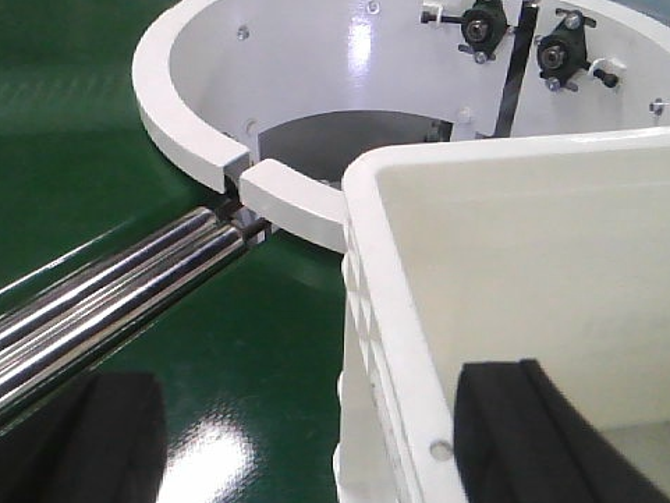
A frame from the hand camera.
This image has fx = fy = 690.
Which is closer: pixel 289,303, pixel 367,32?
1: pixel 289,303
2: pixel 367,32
1
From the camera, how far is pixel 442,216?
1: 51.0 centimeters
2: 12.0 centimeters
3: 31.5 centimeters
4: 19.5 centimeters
3
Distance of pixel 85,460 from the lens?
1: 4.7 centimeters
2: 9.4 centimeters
2
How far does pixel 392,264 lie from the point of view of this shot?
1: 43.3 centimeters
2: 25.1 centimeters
2
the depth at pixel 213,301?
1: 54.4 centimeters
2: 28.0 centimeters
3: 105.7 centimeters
1
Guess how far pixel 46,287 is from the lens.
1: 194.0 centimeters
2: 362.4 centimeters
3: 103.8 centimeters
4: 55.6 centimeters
4
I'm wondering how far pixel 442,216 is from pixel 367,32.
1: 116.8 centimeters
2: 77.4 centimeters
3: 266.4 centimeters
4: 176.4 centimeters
2
